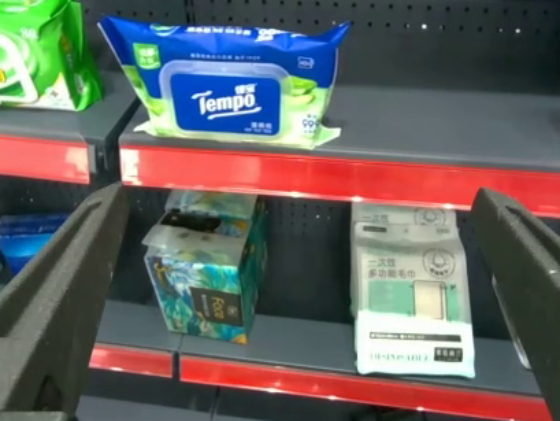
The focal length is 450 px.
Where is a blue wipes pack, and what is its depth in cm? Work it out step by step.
Location: (232, 82)
Edges: (130, 80), (331, 85)
Apparent size = sqrt((331 - 130)^2 + (85 - 80)^2) = 201 px
Physical size: about 17.6 cm
Distance from the camera = focal length * physical size / apparent size = 450 * 17.6 / 201 = 39.4 cm
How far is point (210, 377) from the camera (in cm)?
68.9
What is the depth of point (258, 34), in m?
0.364
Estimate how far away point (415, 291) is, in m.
0.686
